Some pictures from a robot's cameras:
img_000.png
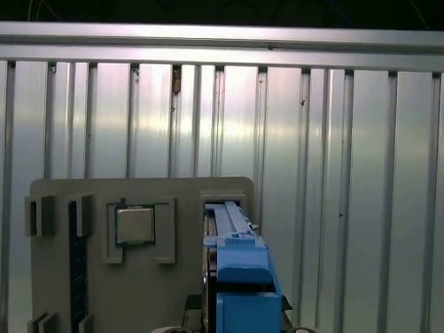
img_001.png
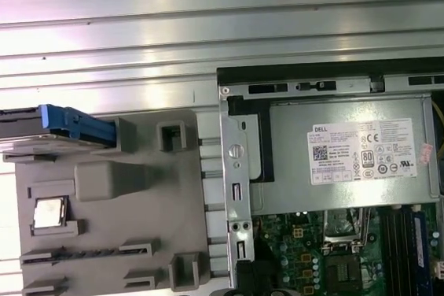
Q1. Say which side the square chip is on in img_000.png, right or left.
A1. left

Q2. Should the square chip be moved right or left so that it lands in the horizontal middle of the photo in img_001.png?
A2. left

